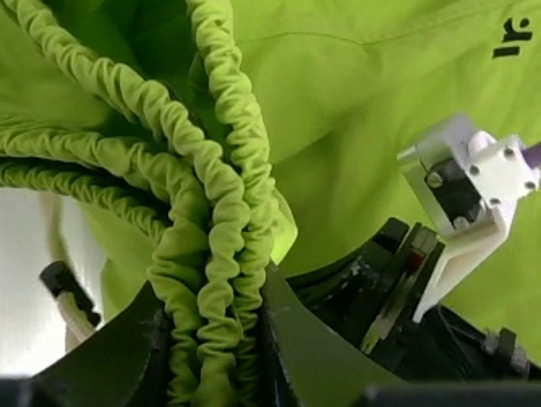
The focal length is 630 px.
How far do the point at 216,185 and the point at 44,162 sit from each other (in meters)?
0.053

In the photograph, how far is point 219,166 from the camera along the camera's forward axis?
114 mm

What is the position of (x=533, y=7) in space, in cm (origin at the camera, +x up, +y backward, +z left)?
(12.8, -40.5, -17.3)

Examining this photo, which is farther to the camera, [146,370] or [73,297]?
[73,297]

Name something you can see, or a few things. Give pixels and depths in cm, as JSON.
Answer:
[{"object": "gathered elastic waistband", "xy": [214, 281], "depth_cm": 10.5}, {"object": "shorts", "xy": [383, 70], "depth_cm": 37.4}]

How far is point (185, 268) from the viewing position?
11.0 centimetres

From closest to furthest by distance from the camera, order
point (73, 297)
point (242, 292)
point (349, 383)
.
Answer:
point (349, 383) → point (242, 292) → point (73, 297)

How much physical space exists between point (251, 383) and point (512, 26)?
0.378 m

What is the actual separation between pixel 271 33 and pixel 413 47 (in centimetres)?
9.8

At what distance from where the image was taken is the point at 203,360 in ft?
0.322

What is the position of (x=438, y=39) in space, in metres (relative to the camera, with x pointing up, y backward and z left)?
(0.103, -0.388, -0.106)

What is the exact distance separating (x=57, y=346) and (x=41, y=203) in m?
0.078

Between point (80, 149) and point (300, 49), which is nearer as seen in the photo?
point (80, 149)

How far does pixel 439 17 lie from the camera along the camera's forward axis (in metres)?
0.386

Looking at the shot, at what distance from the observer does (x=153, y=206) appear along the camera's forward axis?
0.432 ft

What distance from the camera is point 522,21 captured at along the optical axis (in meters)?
0.407

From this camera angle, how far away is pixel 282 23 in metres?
0.348

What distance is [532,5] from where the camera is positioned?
40.4 cm
